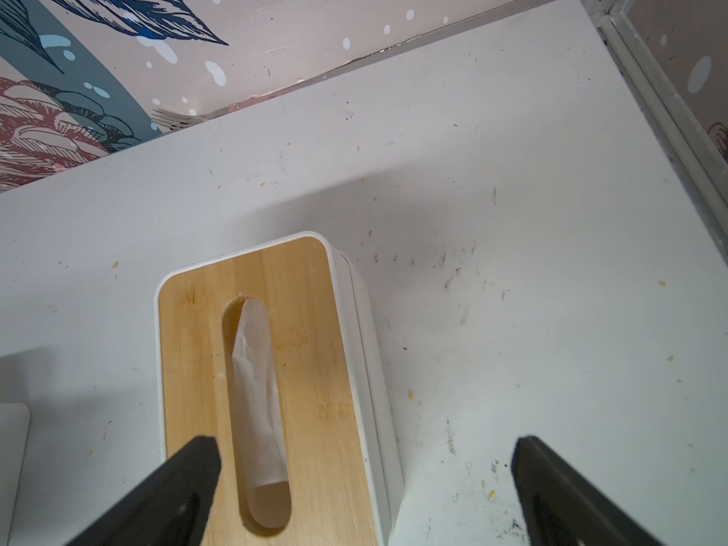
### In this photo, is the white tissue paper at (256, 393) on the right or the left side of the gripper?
Left

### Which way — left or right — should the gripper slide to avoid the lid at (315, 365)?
Right

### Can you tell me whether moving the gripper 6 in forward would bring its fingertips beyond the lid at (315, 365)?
Yep

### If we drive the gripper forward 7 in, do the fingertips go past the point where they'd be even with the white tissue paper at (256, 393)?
Yep

